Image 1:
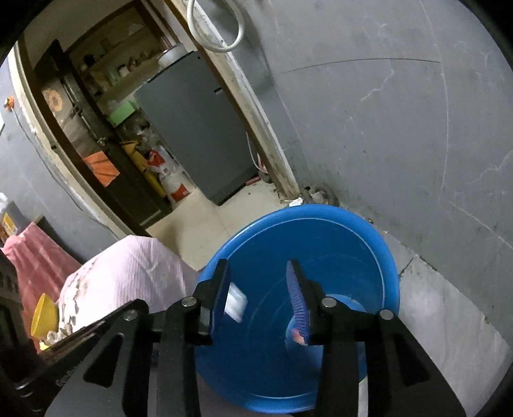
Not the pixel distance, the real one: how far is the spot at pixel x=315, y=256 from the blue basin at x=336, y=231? 80 millimeters
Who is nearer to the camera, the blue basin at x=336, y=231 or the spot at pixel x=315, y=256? the blue basin at x=336, y=231
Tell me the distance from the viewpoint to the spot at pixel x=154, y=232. 1440 millimeters
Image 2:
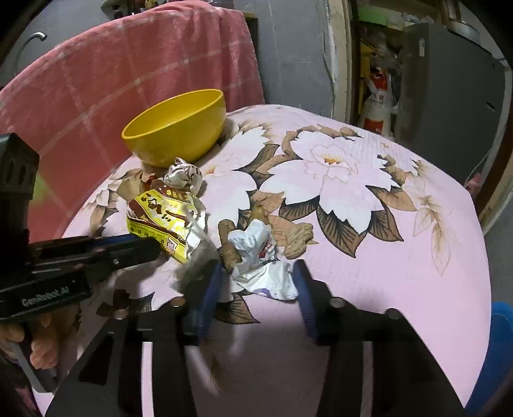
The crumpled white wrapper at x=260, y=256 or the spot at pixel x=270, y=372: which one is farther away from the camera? the crumpled white wrapper at x=260, y=256
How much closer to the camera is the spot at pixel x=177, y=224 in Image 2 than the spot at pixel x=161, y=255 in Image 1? 200 millimeters
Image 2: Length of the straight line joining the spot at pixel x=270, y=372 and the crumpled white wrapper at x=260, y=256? 69 millimeters
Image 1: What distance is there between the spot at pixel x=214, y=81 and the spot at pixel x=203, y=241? 882 millimeters
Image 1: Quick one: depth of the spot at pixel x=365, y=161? 495 millimeters
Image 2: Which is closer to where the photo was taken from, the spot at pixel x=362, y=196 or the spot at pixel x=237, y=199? the spot at pixel x=362, y=196
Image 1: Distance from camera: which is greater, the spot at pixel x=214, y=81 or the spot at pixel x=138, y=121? the spot at pixel x=138, y=121
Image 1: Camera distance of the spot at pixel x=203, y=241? 1056 millimeters
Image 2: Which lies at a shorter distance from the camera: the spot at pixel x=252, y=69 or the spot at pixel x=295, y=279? the spot at pixel x=295, y=279
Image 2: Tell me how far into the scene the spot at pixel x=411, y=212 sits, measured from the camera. 109 millimeters
